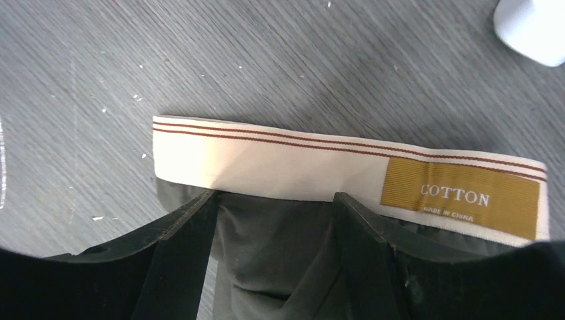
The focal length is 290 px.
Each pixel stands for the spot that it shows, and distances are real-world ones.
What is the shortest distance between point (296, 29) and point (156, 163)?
10.6 cm

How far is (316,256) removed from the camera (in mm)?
157

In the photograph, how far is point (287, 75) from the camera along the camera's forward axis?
14.9cm

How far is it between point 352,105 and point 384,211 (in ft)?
0.19

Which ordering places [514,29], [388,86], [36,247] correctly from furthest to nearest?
[36,247]
[388,86]
[514,29]

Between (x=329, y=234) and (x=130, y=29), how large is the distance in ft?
0.51

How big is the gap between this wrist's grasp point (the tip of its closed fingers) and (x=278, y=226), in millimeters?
21

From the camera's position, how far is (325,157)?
15.1 cm

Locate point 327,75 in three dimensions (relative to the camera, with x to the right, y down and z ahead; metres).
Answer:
(0.025, -0.045, 0.146)

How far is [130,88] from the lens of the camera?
0.532 feet

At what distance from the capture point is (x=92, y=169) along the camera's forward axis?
179 millimetres

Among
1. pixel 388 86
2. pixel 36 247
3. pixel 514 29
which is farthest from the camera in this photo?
pixel 36 247

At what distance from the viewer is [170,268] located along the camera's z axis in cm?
8.8

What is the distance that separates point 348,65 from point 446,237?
99mm

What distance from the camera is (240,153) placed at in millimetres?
154

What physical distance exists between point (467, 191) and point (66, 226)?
0.788 feet

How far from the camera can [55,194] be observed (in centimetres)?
18.7

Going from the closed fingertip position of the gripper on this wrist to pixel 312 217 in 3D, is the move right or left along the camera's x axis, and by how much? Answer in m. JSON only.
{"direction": "right", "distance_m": 0.021}

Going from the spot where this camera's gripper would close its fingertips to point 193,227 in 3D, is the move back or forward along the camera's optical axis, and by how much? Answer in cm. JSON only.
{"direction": "back", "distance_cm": 3.9}

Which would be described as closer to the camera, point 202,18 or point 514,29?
point 514,29

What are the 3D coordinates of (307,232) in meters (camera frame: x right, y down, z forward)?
(0.016, 0.038, 0.159)

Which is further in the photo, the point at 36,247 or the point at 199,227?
the point at 36,247

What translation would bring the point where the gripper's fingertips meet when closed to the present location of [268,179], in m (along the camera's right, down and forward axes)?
(-0.003, -0.010, 0.006)

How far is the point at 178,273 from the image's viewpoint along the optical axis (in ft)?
0.31

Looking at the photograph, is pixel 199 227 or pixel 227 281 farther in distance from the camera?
pixel 227 281

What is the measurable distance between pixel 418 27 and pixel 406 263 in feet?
0.38

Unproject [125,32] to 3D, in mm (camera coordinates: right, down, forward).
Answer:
(-83, -71, 155)
